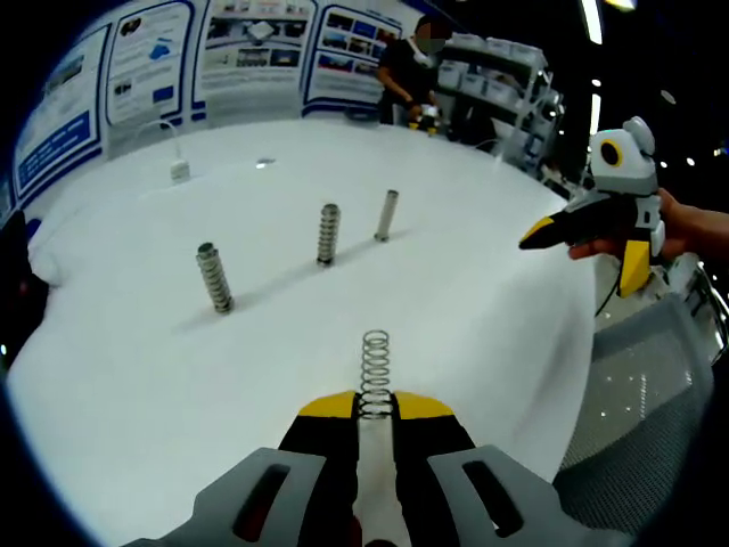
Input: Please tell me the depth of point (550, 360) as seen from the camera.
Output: 181 mm.
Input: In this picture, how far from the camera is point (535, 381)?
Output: 163 mm.
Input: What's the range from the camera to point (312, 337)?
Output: 162 mm.
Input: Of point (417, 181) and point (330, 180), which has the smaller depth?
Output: Point (330, 180).
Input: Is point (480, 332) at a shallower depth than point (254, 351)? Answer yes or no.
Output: No.
